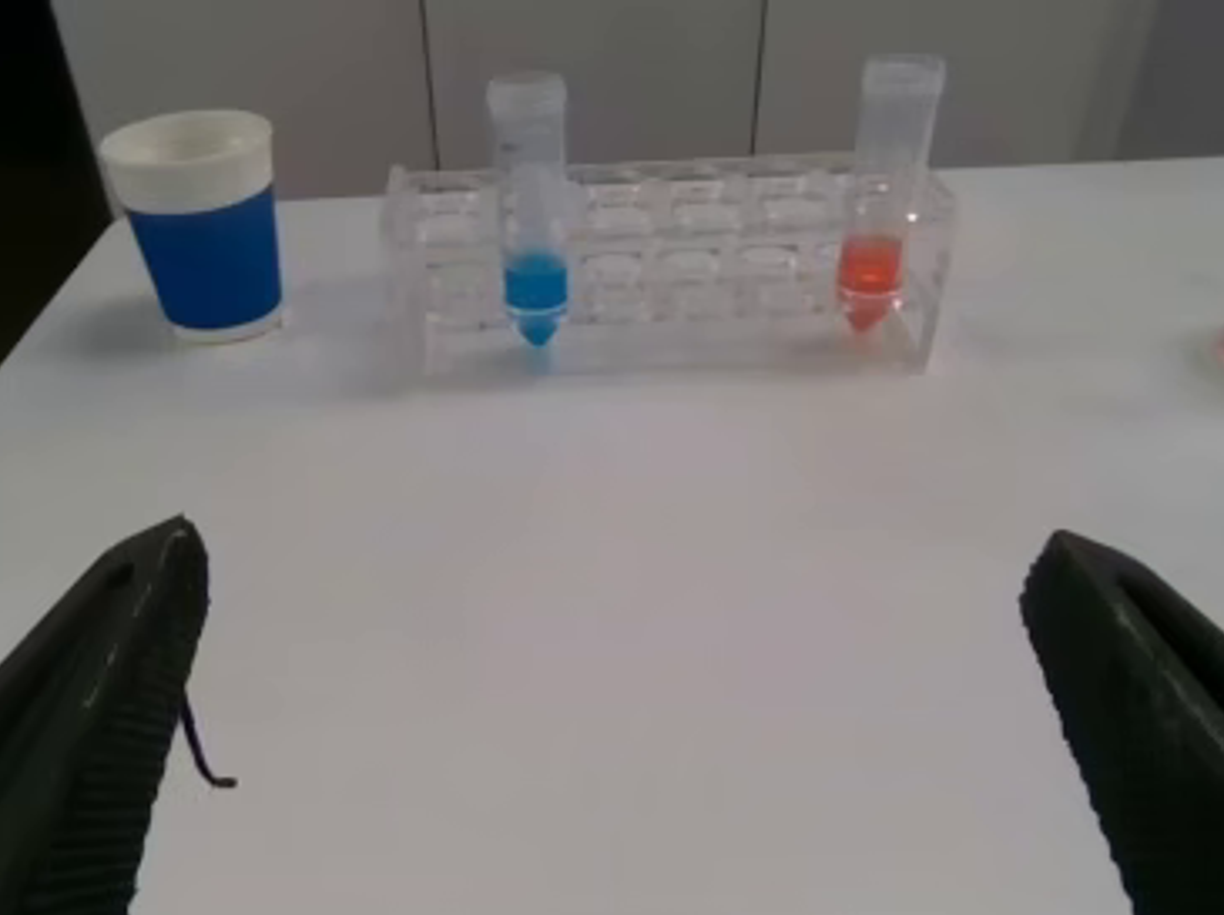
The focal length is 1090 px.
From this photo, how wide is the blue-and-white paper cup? 2.5 inches
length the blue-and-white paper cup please 4.2 inches
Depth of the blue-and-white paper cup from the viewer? 18.4 inches
